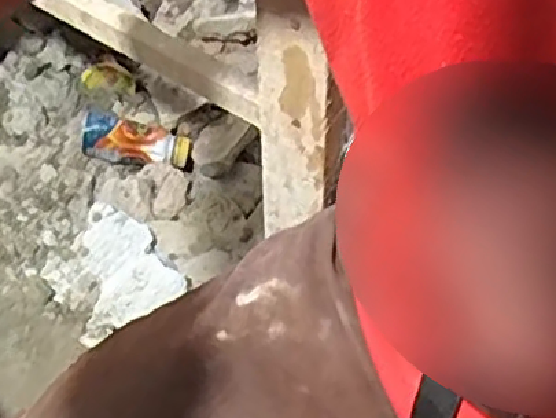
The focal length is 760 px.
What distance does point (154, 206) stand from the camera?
0.965 meters

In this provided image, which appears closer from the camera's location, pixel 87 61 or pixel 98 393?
pixel 98 393

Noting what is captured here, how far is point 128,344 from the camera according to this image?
58.3cm

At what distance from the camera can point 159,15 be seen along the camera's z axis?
1.149 meters

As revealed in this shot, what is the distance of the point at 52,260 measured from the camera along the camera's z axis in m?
0.916

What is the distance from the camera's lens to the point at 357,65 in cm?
32.1

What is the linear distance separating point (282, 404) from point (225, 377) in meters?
0.045

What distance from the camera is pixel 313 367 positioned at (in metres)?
0.544

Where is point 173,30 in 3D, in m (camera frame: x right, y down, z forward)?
(-0.155, -0.264, 1.138)

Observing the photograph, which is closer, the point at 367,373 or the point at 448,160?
the point at 448,160

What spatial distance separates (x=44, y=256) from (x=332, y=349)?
1.687ft

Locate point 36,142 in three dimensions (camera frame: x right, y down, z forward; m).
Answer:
(-0.316, -0.087, 1.006)

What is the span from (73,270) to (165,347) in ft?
1.238

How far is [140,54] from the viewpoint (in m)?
0.711

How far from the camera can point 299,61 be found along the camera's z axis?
53.3cm

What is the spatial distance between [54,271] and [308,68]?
0.497 m

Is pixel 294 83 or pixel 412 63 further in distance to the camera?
pixel 294 83

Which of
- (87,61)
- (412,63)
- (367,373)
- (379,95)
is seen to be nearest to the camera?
(412,63)

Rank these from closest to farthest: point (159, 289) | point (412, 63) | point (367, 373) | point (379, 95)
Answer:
point (412, 63) → point (379, 95) → point (367, 373) → point (159, 289)

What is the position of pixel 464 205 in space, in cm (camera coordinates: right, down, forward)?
(7.7, -0.1, 31.4)

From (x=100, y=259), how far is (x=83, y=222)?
9.0cm

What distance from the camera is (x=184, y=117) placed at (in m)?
1.047

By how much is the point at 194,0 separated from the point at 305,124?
653 mm
